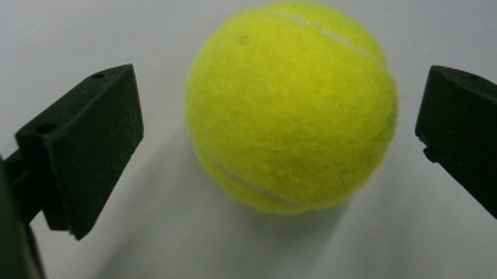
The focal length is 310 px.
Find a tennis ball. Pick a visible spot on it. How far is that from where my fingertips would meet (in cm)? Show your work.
Where the fingertips would meet: pixel (272, 92), depth ≈ 10.8 cm
Tennis ball: pixel (291, 94), depth ≈ 7.1 cm
Forward = object depth - fingertip depth = 7.1 - 10.8 = -3.7 cm
Right of the fingertips ≈ 0.3 cm
Down from the fingertips ≈ 0.2 cm
Straight-line distance = sqrt(forward^2 + right^2 + down^2) = sqrt((-3.7)^2 + 0.3^2 + 0.2^2) = 3.7 cm
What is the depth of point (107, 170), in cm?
7.6
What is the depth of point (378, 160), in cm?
8.2
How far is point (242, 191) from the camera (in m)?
0.086
